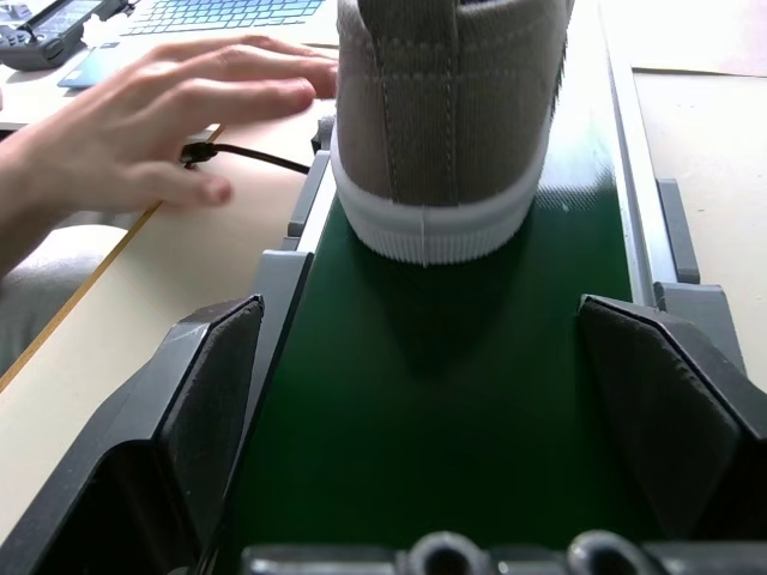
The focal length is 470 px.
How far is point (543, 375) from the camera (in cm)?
9.7
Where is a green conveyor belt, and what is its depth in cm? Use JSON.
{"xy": [433, 404], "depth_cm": 9.6}
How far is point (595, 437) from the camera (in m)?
0.089
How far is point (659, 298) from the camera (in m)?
0.102
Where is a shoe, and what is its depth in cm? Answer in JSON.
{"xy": [448, 83], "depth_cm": 7.6}
